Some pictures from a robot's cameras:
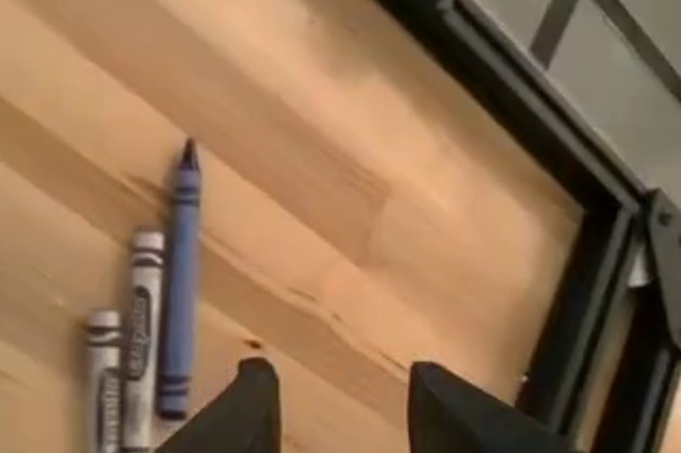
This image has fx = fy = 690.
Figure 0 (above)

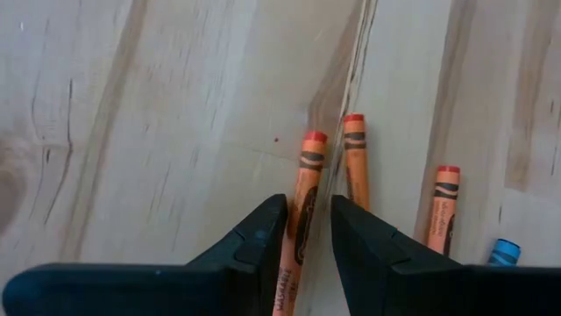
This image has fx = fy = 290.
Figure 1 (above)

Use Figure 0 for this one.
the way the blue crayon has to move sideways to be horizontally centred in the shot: right.
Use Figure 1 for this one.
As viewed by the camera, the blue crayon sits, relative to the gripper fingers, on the right.
